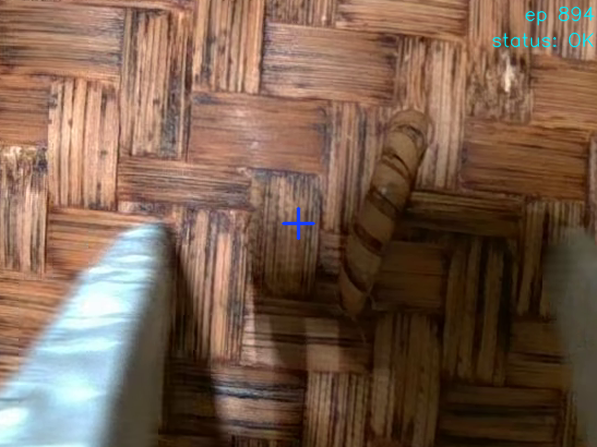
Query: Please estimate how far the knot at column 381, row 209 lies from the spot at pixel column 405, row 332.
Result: 25 millimetres.
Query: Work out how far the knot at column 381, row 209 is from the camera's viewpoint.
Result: 136 millimetres.
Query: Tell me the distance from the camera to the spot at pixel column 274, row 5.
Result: 137 millimetres.
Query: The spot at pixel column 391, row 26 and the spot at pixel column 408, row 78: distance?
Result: 11 millimetres.
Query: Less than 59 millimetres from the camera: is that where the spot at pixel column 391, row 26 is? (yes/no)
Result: No.
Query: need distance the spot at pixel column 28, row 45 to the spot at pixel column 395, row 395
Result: 100 millimetres.
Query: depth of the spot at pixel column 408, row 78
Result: 137 millimetres.
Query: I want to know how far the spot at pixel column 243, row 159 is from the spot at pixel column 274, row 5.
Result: 30 millimetres.
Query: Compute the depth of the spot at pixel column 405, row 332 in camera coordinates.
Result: 137 millimetres.
